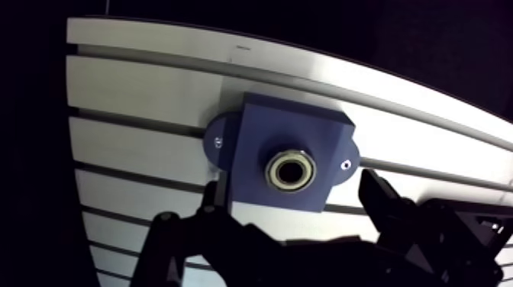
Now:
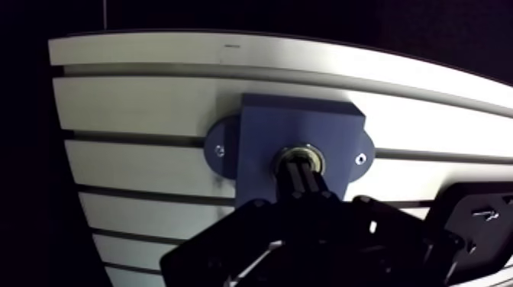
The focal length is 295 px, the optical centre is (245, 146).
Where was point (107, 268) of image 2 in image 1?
[91, 246]
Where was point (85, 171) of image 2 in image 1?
[85, 148]
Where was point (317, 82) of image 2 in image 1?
[315, 90]
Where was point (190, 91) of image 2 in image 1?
[198, 84]
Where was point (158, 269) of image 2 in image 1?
[138, 251]
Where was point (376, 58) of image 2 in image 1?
[372, 75]
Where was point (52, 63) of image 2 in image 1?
[68, 41]
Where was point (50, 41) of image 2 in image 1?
[69, 19]
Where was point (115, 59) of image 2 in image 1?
[131, 45]
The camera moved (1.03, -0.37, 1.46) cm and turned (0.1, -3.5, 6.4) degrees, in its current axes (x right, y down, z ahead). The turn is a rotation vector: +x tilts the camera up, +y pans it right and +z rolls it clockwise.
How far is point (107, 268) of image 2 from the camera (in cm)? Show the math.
In image 1: (91, 246)
Lens distortion: too large to triangulate
Estimated depth ≈ 26.8 cm
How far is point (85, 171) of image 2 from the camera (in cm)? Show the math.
In image 1: (85, 148)
Lens distortion: too large to triangulate
Estimated depth ≈ 21.0 cm
